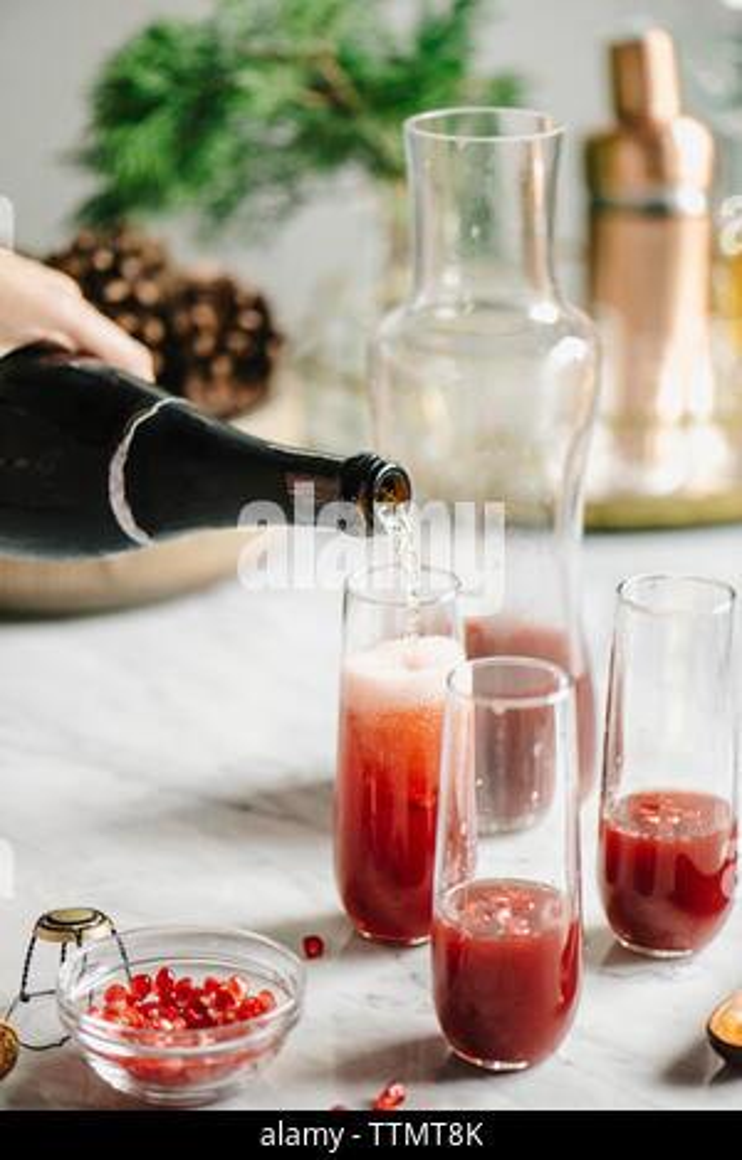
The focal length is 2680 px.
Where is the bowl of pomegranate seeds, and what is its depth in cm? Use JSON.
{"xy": [179, 1010], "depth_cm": 90.3}
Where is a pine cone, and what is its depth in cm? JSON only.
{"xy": [179, 317], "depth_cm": 133.1}
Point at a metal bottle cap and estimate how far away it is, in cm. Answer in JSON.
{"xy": [646, 77], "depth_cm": 136.0}
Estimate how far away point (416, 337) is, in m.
1.081
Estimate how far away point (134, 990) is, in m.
0.916
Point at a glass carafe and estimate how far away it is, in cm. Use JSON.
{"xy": [493, 377], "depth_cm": 107.8}
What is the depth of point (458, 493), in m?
1.108
